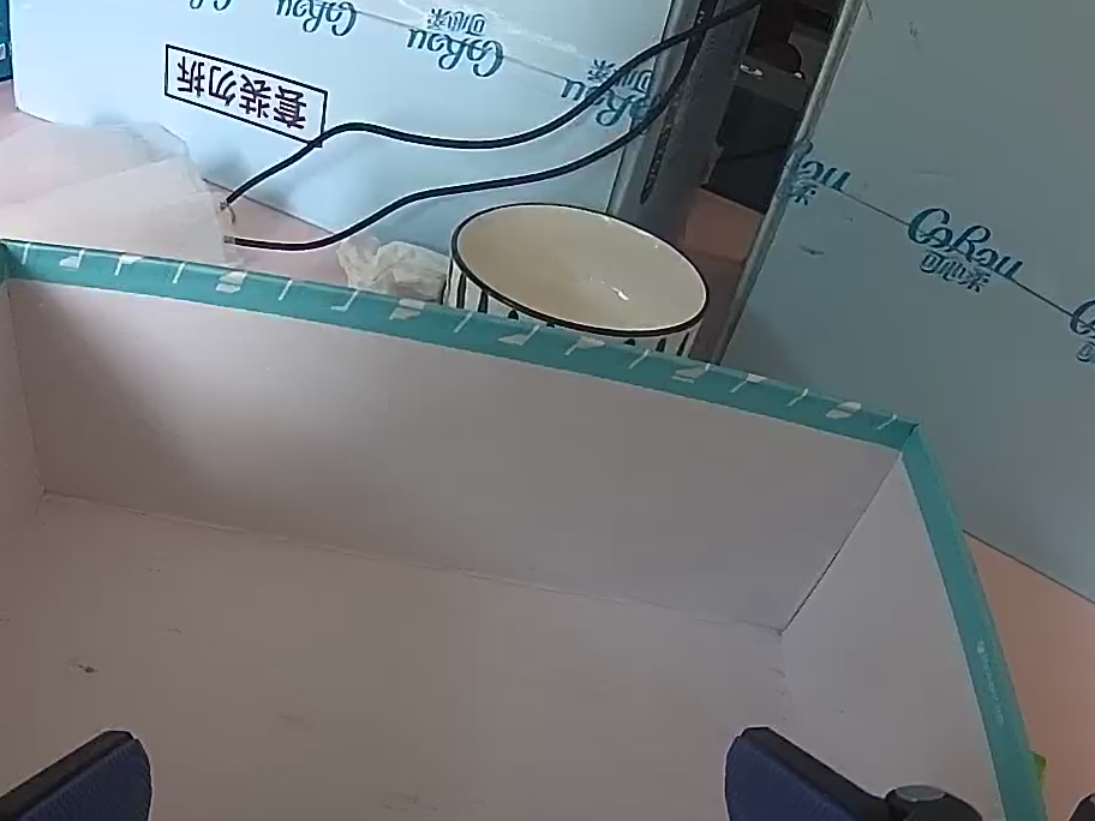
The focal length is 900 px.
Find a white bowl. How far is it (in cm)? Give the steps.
Position in the image: (562, 265)
Opposite edges: (453, 244), (706, 297)
Apparent size = sqrt((706 - 453)^2 + (297 - 244)^2) = 258 px
Actual size: about 10.8 cm
Distance = focal length * actual size / apparent size = 900 * 10.8 / 258 = 37.7 cm
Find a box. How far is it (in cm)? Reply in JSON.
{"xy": [436, 600], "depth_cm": 32.8}
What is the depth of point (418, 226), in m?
0.444
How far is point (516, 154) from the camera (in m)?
0.396
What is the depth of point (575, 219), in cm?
39.2
